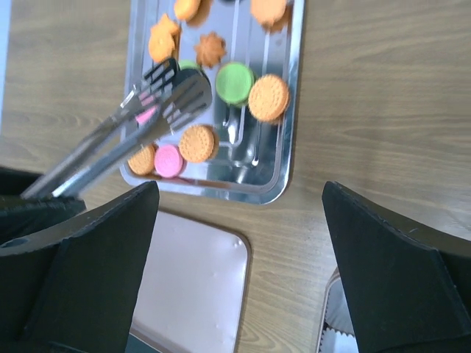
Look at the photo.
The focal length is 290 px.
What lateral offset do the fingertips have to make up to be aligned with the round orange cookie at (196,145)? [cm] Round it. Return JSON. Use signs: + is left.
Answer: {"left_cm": 5}
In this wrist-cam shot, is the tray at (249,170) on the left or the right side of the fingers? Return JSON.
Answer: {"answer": "right"}
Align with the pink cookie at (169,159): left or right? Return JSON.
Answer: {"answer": "left"}
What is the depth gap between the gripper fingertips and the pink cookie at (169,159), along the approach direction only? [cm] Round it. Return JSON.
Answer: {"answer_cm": 17}
